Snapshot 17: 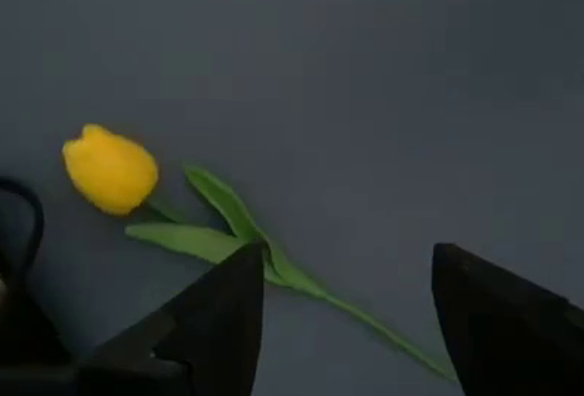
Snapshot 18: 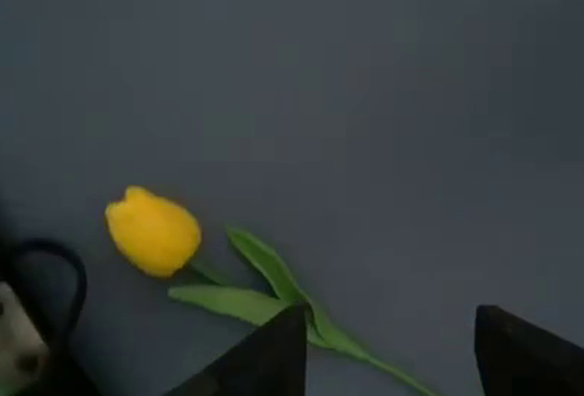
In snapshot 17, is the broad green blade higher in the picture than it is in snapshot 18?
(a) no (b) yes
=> b
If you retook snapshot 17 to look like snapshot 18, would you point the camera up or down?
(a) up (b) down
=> a
